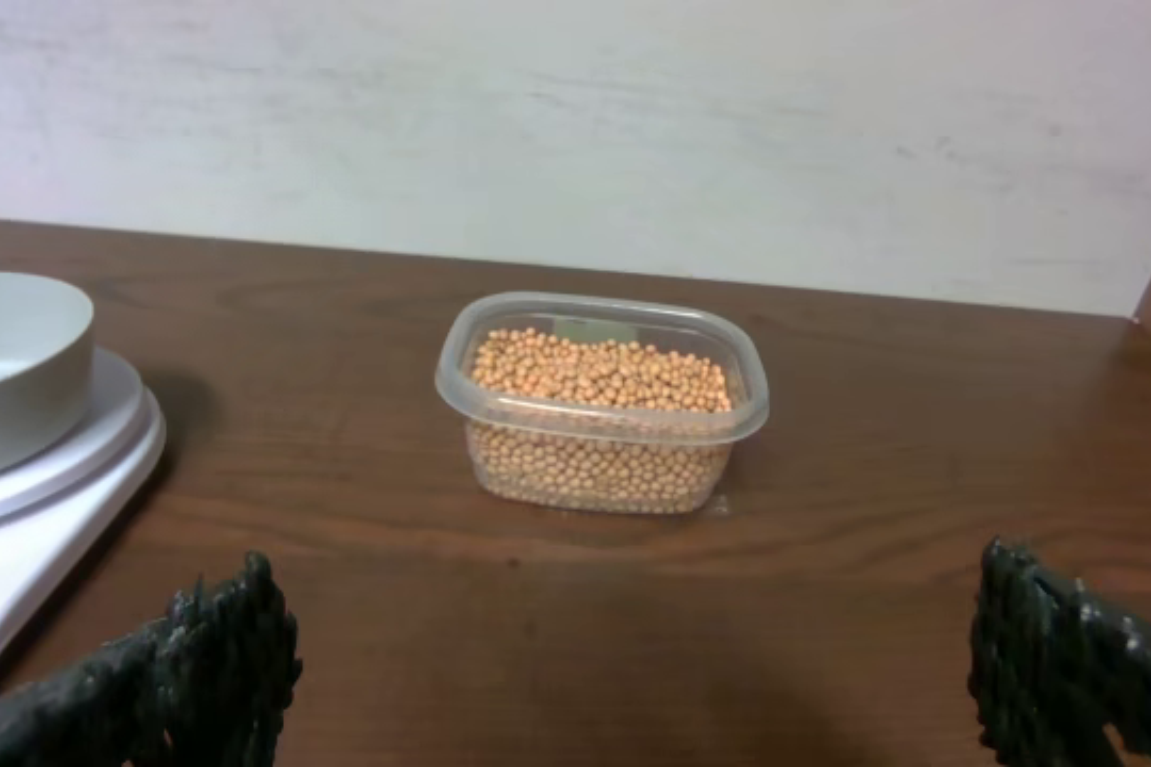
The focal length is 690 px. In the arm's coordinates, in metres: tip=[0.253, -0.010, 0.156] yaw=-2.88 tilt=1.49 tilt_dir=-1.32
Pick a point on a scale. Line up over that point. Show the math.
Scale: at (24, 514)
Spot straight below the gripper: below the picture
Error right in the picture: about -0.232 m
Error up in the picture: about 0.151 m
Picture right, in the arm's axes = (cos(yaw), sin(yaw)) = (cos(-2.88), sin(-2.88)) = (-0.966, -0.259)
Picture up, in the arm's axes = (-sin(yaw), cos(yaw)) = (0.259, -0.966)
Move = error right * picture right + error up * picture up = -0.232 * (-0.966, -0.259) + 0.151 * (0.259, -0.966) = (0.263, -0.086) m
Target = tip + move = (0.253, -0.010) + (0.263, -0.086) = (0.516, -0.096) m
Distance to move = sqrt(0.263^2 + (-0.086)^2) = 0.277 m
Already lined up (within 0.02 m)? 0.277 >= 0.02, so no
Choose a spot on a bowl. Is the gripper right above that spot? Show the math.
Bowl: at (15, 316)
Spot straight below the gripper: below the picture
Error right in the picture: about -0.275 m
Error up in the picture: about 0.226 m
Picture right, in the arm's axes = (cos(yaw), sin(yaw)) = (cos(-2.88), sin(-2.88)) = (-0.966, -0.259)
Picture up, in the arm's axes = (-sin(yaw), cos(yaw)) = (0.259, -0.966)
Move = error right * picture right + error up * picture up = -0.275 * (-0.966, -0.259) + 0.226 * (0.259, -0.966) = (0.324, -0.147) m
Target = tip + move = (0.253, -0.010) + (0.324, -0.147) = (0.577, -0.157) m
Distance to move = sqrt(0.324^2 + (-0.147)^2) = 0.356 m
Lined up (within 0.02 m)? 0.356 >= 0.02, so no
